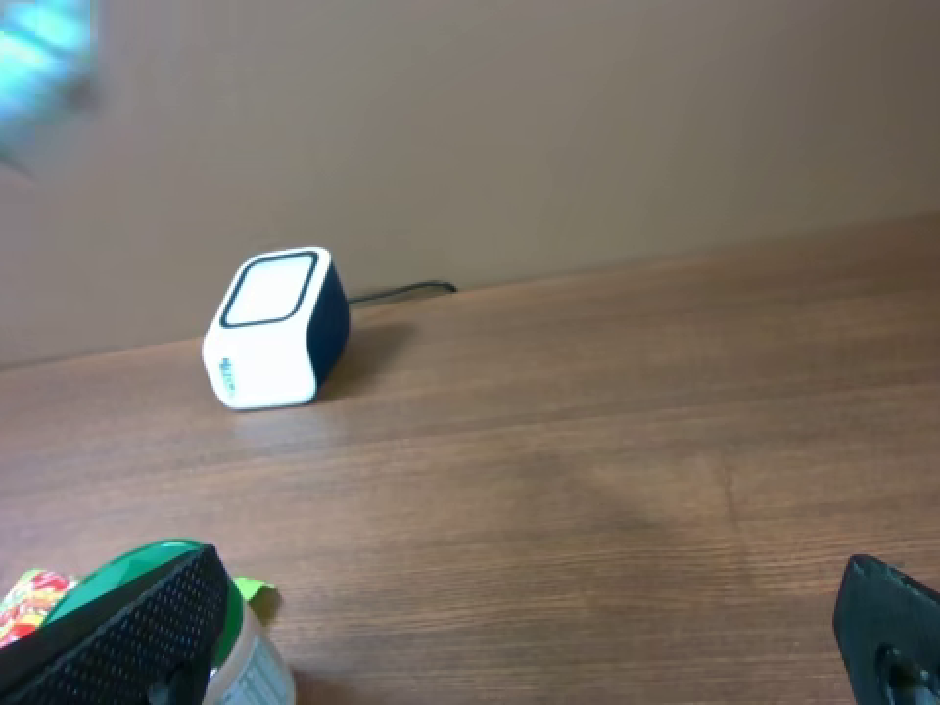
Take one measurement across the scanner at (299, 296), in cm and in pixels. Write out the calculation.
Real size: about 11.0 cm
Endpoints: (265, 253), (343, 352)
Size in pixels = sqrt((343 - 265)^2 + (352 - 253)^2) = 126 px
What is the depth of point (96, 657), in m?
0.068
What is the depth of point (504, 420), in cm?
42.8
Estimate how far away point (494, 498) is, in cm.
36.1
